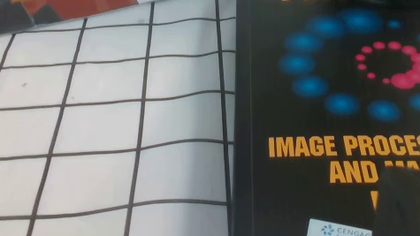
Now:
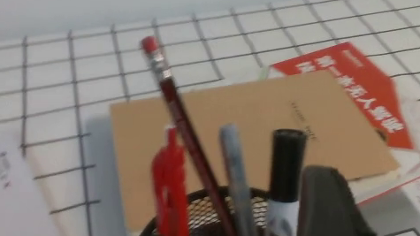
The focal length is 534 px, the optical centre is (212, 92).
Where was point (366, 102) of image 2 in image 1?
out of view
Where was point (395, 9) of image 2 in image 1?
out of view
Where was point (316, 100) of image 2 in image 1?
out of view
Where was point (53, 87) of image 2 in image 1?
out of view
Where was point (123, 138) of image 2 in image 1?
out of view
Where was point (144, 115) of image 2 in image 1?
out of view
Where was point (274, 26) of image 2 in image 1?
out of view
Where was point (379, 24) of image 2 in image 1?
out of view
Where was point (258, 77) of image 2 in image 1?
out of view
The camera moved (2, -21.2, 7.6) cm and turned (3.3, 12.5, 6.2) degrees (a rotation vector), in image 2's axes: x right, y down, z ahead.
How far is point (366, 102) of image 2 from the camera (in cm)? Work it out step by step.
In image 1: out of view, so can't triangulate
Estimated depth ≈ 47.6 cm
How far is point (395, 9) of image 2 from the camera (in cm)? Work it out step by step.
In image 1: out of view, so can't triangulate
Estimated depth ≈ 64.1 cm
